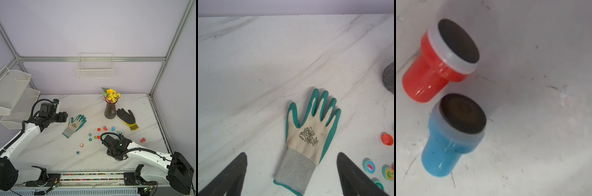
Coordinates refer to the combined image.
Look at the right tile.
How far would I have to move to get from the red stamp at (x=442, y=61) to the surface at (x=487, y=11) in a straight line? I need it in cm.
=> Around 3.5cm
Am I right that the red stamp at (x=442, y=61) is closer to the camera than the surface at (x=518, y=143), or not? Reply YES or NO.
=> YES
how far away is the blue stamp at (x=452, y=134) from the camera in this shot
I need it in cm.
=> Around 11.1cm
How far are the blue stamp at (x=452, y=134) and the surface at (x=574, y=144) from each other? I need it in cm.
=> Around 6.4cm
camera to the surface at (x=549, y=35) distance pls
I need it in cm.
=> Around 12.2cm
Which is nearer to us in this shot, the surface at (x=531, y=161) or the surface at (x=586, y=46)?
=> The surface at (x=586, y=46)
